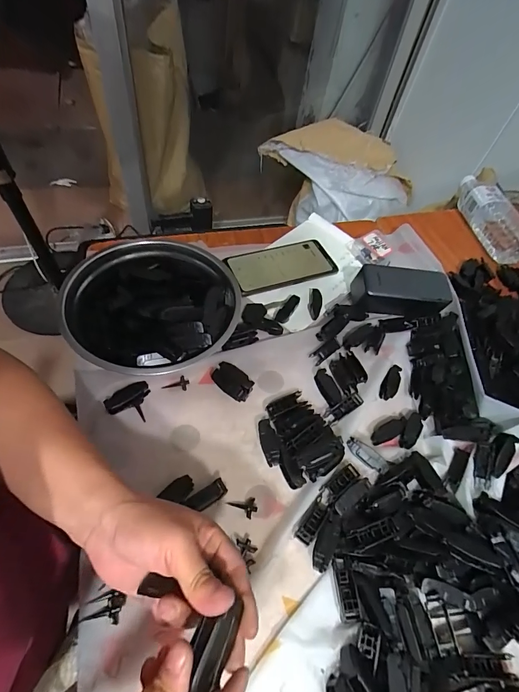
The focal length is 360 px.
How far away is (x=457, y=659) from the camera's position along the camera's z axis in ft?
0.977

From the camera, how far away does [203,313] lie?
41.7 cm

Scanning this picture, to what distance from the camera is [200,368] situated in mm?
433

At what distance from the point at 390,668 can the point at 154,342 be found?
35.7 centimetres

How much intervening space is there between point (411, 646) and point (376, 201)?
108.3 cm

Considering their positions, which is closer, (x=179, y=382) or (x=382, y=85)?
(x=179, y=382)

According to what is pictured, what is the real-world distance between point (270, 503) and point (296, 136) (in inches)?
41.76

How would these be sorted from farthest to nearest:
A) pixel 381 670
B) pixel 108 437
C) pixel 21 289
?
pixel 21 289 → pixel 108 437 → pixel 381 670

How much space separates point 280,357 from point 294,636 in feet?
0.920

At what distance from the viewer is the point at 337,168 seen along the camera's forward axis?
3.472ft

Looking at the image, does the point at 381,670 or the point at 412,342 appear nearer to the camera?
the point at 381,670

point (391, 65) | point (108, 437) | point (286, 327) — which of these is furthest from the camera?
point (391, 65)

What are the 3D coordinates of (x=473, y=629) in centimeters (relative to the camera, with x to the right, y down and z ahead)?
(19.2, 25.4, 31.9)

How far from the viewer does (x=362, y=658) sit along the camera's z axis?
0.961 ft

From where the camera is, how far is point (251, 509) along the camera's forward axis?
35.5 centimetres

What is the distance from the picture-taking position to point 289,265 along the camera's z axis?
1.761ft

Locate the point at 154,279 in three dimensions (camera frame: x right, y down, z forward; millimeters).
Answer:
(-127, -81, 432)

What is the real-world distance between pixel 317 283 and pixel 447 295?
179mm

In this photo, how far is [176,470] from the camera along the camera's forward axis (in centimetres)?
37.0

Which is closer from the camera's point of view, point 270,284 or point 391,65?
point 270,284

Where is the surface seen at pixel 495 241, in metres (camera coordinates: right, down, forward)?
(0.418, -0.185, 0.631)

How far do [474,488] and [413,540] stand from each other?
94 millimetres

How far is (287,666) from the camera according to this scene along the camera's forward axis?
289mm
